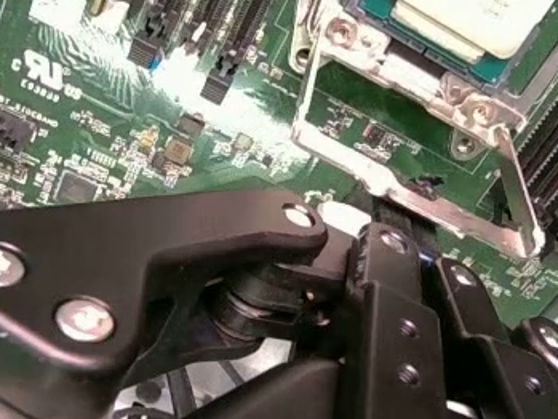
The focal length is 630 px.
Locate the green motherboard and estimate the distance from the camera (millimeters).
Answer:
(8, 82), 195 millimeters

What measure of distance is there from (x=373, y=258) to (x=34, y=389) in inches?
2.52

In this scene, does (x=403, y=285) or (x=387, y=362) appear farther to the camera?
(x=403, y=285)

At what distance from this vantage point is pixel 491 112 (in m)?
0.18

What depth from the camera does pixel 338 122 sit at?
7.59 inches

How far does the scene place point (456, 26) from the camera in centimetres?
16.9

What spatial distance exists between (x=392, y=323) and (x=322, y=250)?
1.11 inches

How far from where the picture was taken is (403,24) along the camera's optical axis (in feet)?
0.56

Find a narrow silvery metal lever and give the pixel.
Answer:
[517,186]

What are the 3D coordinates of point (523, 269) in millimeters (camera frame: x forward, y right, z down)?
(212, 85, 21)

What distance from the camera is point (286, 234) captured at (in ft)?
0.35

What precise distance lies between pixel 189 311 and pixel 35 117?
0.12 meters

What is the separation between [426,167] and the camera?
0.20 m

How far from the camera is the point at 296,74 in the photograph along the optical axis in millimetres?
187

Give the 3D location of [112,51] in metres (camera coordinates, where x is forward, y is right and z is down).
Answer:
(0.189, -0.047, -0.045)

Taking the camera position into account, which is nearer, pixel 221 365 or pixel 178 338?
pixel 178 338

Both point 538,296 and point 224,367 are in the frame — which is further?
point 224,367

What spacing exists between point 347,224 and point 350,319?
0.04m

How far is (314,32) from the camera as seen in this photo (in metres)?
0.18
